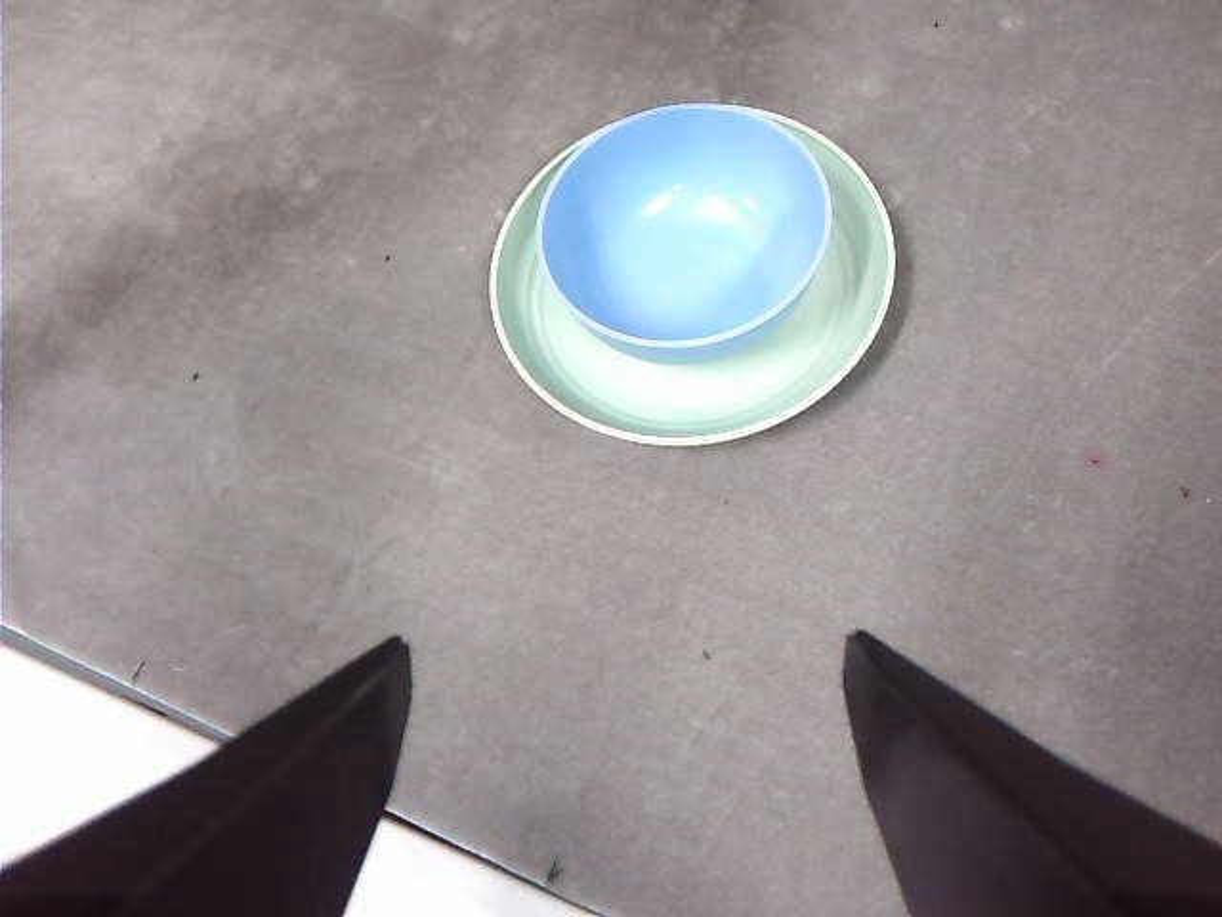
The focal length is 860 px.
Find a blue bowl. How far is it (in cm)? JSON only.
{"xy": [684, 224], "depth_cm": 46.8}
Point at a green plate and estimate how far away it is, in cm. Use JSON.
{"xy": [739, 392], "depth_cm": 42.2}
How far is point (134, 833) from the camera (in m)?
0.075
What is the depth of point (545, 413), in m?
0.436
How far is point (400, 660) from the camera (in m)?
0.118
